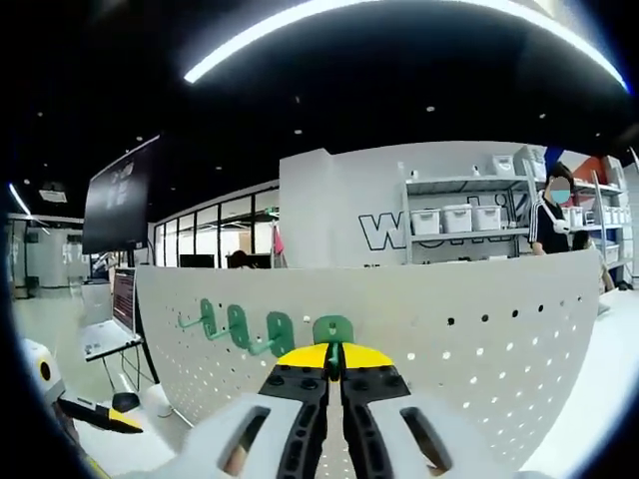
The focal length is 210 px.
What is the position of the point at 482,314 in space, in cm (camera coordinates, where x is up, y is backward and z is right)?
(-4.7, -11.0, 10.2)

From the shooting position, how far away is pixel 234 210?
3826 mm

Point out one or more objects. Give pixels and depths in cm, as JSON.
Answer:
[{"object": "hook assembly", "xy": [332, 329], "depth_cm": 12.1}]

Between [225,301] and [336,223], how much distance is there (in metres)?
2.60

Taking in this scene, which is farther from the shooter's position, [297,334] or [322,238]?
[322,238]

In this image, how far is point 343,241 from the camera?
2.72 meters

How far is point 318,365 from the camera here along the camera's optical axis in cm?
8.2

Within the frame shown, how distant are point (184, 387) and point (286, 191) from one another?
9.211 feet

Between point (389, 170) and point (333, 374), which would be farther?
point (389, 170)

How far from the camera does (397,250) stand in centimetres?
249.8

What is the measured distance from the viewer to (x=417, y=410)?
49mm

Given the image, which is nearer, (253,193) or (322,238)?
(322,238)

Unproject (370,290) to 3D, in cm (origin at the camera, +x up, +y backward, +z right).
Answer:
(-3.1, -13.8, 2.7)

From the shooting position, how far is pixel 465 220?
1.71 metres

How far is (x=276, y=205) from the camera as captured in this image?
11.468 ft

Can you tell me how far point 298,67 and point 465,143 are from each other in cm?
229.1

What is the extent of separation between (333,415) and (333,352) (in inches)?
3.98

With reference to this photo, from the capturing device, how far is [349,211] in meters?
2.72
